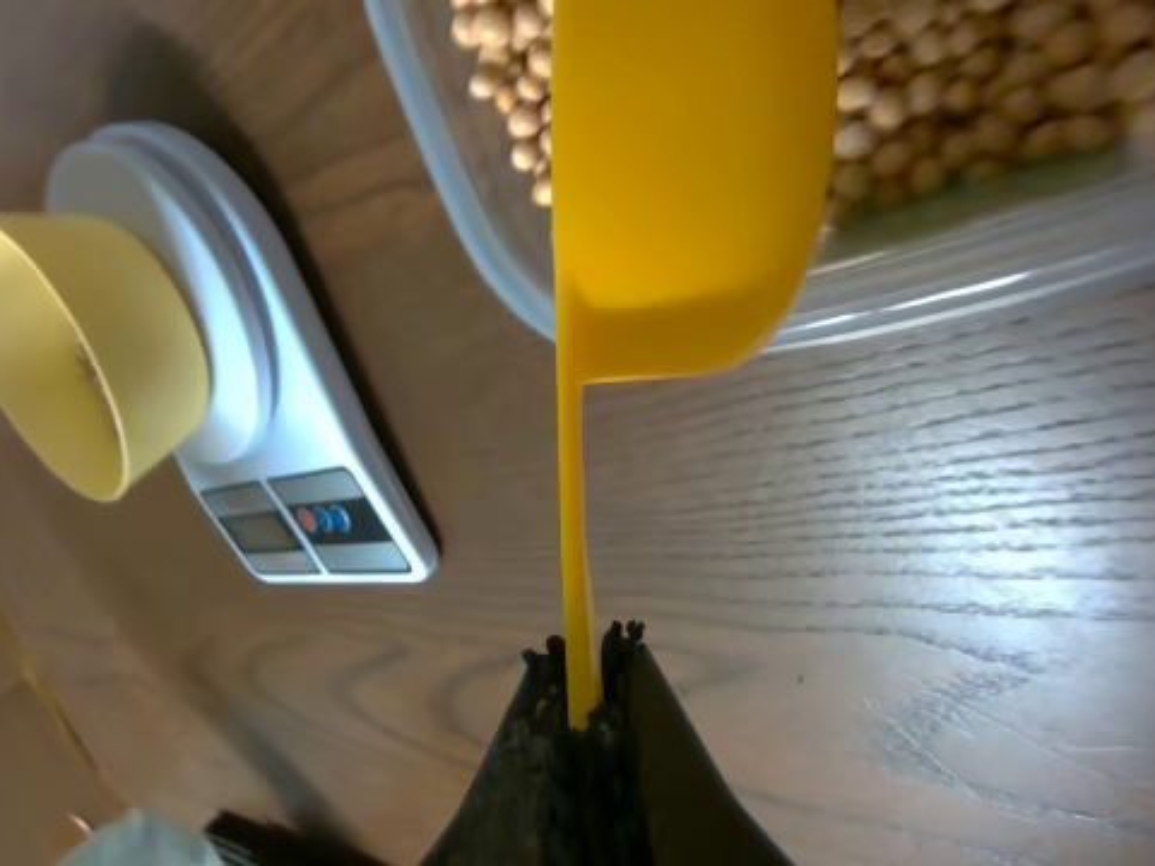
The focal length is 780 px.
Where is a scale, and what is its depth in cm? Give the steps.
Location: (282, 460)
Edges: (113, 125), (350, 582)
Apparent size = sqrt((350 - 113)^2 + (582 - 125)^2) = 515 px
True size ≈ 21.7 cm
Depth = focal length * true size / apparent size = 780 * 21.7 / 515 = 32.9 cm
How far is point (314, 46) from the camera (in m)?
0.262
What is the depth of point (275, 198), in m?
0.306
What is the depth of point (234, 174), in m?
0.299
